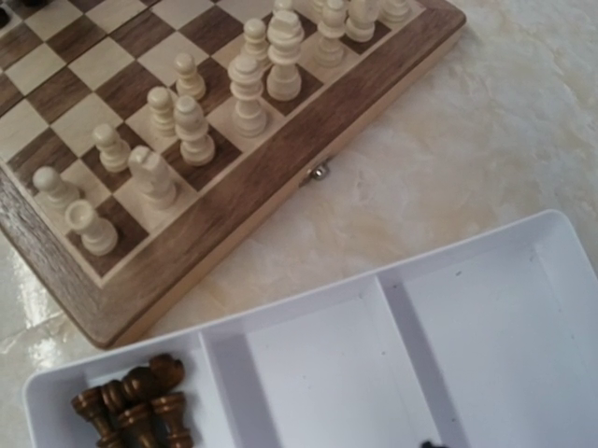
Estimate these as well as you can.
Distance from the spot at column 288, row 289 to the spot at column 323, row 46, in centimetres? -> approximately 13.1 centimetres
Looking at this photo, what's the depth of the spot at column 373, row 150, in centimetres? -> approximately 26.8 centimetres
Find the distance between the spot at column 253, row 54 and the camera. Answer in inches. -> approximately 9.8 inches
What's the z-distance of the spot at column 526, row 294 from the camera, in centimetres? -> approximately 23.7 centimetres
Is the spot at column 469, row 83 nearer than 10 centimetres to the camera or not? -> no
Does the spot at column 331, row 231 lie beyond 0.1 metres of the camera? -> yes
